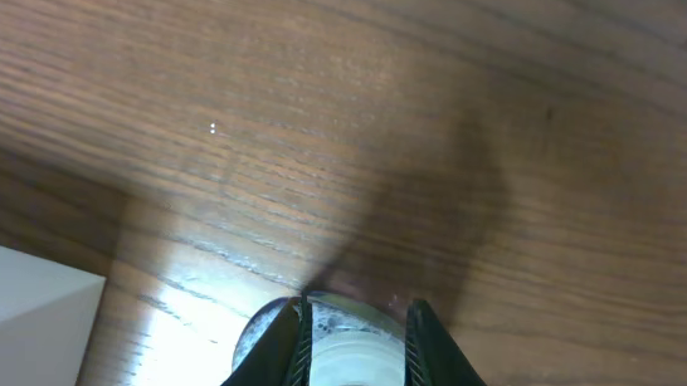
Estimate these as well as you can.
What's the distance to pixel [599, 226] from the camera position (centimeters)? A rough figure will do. 22 cm
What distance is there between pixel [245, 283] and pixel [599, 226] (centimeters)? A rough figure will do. 20 cm
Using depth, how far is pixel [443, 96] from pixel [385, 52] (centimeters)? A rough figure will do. 4 cm
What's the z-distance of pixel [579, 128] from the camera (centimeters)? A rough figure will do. 22 cm
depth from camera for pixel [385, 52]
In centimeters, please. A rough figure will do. 22 cm
